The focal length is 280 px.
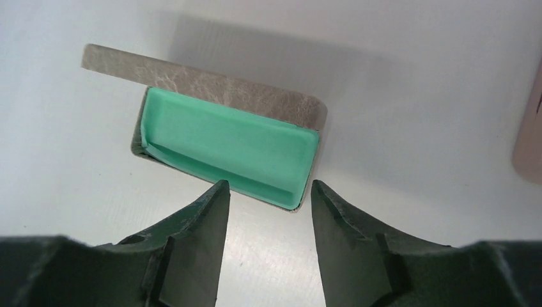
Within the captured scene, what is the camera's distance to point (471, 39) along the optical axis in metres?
0.193

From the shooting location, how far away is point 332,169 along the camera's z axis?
218mm

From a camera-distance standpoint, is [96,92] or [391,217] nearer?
[391,217]

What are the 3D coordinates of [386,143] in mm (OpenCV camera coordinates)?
(86, -8, 208)

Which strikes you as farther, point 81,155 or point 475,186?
point 81,155

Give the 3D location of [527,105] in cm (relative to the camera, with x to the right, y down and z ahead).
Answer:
(17.3, -3.3, 18.5)

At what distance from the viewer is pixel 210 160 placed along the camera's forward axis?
242 millimetres

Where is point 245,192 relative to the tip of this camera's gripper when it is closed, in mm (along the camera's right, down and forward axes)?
(-22, 15, 80)

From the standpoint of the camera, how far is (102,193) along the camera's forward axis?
0.274 metres

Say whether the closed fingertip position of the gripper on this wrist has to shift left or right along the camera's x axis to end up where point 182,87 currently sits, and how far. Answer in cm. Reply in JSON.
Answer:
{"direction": "left", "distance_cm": 5.0}

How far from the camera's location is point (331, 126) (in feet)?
0.715

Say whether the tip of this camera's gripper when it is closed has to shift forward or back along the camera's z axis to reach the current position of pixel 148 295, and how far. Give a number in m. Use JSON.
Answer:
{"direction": "back", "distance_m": 0.093}

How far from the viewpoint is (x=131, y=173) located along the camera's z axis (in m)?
0.264

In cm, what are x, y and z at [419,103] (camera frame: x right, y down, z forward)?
(10.8, -3.7, 20.2)

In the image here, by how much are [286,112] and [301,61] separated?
99mm

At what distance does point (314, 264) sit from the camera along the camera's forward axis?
223mm

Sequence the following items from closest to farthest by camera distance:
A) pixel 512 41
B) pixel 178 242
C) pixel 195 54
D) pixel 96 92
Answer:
pixel 178 242, pixel 512 41, pixel 195 54, pixel 96 92

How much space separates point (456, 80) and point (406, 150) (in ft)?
0.199

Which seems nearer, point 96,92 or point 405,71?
point 405,71

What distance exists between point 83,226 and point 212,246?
25.1 cm

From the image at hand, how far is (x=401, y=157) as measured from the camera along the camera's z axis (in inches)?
8.09

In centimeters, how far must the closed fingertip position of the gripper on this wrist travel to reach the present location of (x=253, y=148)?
8.7

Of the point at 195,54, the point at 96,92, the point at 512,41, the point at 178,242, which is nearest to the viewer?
the point at 178,242

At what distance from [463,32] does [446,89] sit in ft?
0.137

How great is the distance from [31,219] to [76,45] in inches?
7.66

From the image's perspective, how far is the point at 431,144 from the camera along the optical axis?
200 mm

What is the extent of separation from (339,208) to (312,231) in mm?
129
